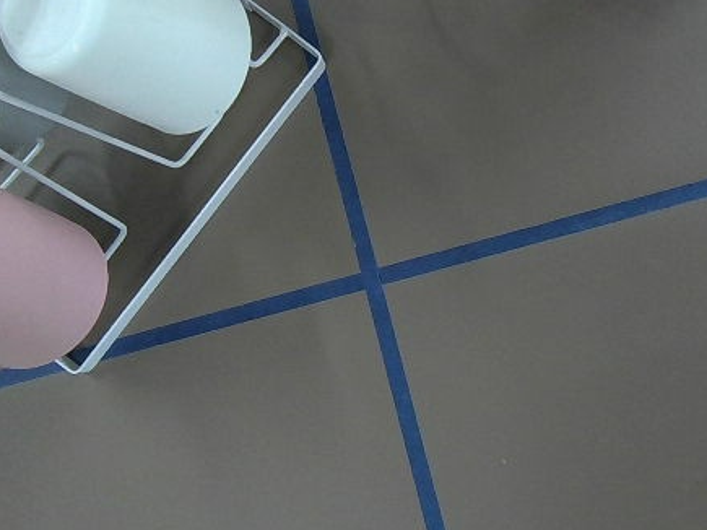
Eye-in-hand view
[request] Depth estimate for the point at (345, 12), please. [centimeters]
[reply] 44.2 centimeters
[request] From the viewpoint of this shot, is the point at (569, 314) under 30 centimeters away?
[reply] no
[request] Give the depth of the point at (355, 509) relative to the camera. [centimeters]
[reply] 41.7 centimeters
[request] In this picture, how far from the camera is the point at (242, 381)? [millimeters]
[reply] 432 millimeters
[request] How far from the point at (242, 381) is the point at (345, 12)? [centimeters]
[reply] 22.1 centimeters
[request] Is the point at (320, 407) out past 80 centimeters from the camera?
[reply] no
